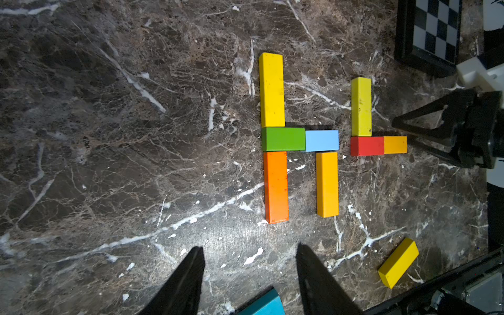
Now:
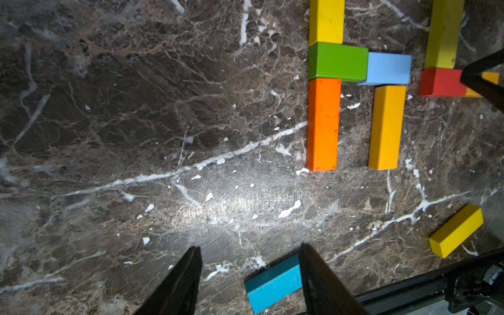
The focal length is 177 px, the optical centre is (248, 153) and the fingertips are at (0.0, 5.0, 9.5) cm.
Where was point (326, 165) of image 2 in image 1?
[280, 217]
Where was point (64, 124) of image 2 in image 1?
[63, 201]
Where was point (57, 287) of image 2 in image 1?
out of view
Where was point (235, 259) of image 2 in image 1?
[206, 307]
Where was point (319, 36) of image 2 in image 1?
[267, 122]
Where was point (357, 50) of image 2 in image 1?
[296, 130]
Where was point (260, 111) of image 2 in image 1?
[225, 177]
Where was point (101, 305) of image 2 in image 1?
out of view
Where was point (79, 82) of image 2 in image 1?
[79, 168]
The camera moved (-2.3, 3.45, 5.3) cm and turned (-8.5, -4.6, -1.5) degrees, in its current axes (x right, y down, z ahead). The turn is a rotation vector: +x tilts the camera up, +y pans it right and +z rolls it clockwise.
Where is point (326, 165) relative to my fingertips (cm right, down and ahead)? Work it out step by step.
Match in image 1: (280, 217)
Lens distortion: small
Without the rotation = (280, 217) rotated by (8.5, 4.6, 1.5) degrees = (292, 190)
Shift in x = 292 - 326 = -34 px
Pixels from centre = 292 - 248 = 44 px
Depth = (focal length * move right - pixels from centre * move ahead) / shift = (177 * (-2.3) - 44 * 5.3) / (-34) = (-407.1 - 233.2) / (-34) = -640.3 / (-34) = 18.8 cm
Right of the camera = (x - centre x) * depth / focal length = (326 - 248) * 18.8 / 177 = 8.3 cm
Down from the camera = (y - centre y) * depth / focal length = (165 - 153) * 18.8 / 177 = 1.3 cm
From the fingertips = (right, down, depth) - fingertips = (8.3, 1.3, 18.8) - (0.0, 5.0, 9.5) = (8.3, -3.7, 9.3) cm
Would closing now pinch that exact spot? no
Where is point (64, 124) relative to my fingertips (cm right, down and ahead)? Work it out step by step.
Match in image 1: (63, 201)
Lens distortion: small, but non-square pixels can throw off triangulation
Estimated depth: about 14.0 cm
Right of the camera: about -14.6 cm
Down from the camera: about -2.1 cm
From the fingertips = (right, down, depth) - fingertips = (-14.6, -2.1, 14.0) - (0.0, 5.0, 9.5) = (-14.6, -7.1, 4.5) cm
Would closing now pinch that exact spot? no
